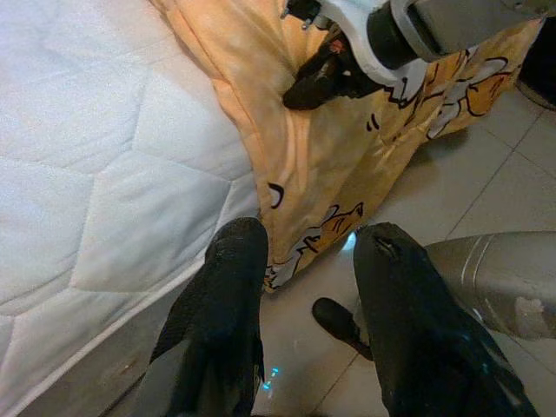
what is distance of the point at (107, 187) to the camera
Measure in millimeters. Around 271 millimeters.
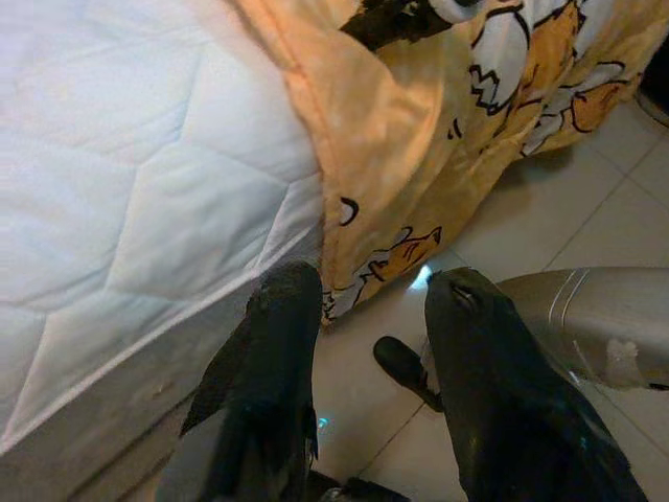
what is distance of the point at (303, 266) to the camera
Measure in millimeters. Around 94 millimeters.
